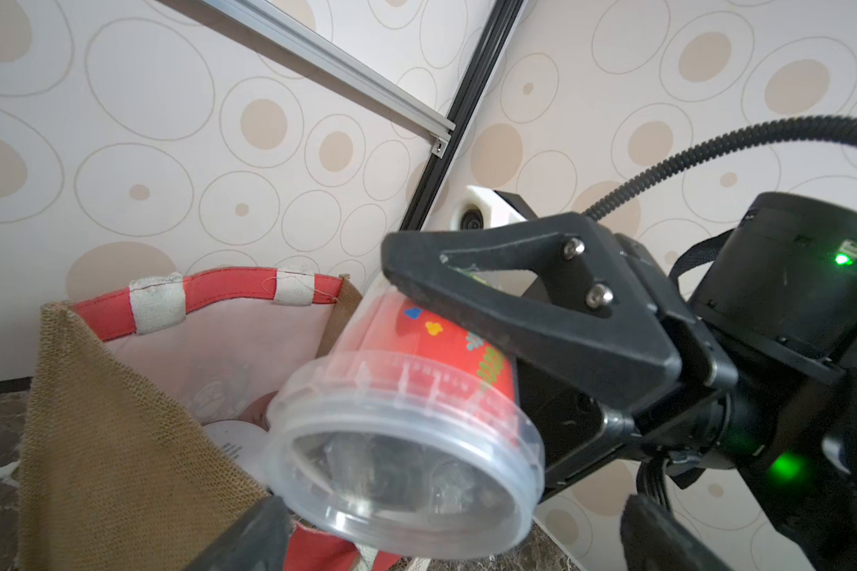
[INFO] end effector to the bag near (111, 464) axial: 3 inches
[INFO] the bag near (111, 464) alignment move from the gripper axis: 7 inches to the left; 3 inches down
